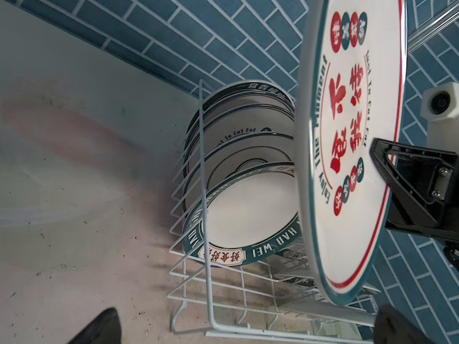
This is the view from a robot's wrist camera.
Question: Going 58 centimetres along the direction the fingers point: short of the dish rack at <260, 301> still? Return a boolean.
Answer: False

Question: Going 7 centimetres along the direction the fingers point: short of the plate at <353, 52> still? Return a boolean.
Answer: True

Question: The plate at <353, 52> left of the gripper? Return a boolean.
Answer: False

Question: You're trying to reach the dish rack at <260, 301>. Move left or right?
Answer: Right

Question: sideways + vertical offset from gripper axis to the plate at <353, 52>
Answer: Right by 6.5 centimetres, then up by 7.1 centimetres

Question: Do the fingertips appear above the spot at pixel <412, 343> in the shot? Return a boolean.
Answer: True

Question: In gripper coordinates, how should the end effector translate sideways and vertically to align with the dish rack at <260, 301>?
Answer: Right by 2.9 centimetres, then down by 31.7 centimetres

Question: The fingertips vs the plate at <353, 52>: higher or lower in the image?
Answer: Lower

